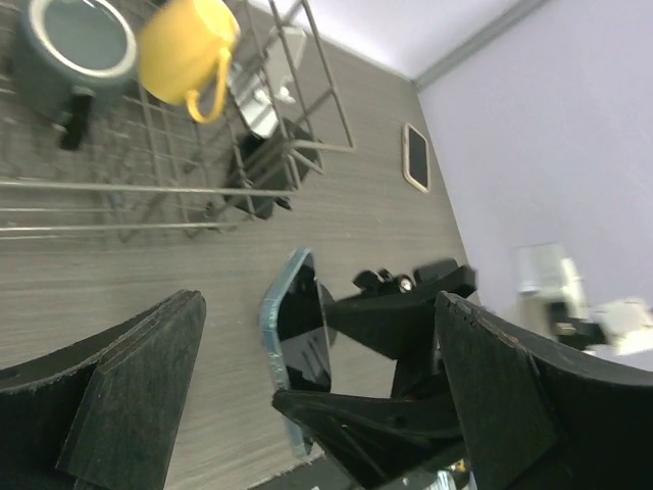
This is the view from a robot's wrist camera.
Behind pixel (490, 382), at a greater camera distance, sits the yellow mug at (195, 52), by 11.4 inches.
The distance from the camera to pixel (598, 22) minus the distance to pixel (273, 420) comes out to 11.6 inches.
The vector from the phone at (297, 338) to the yellow mug at (195, 52) has a length of 12.0 inches.
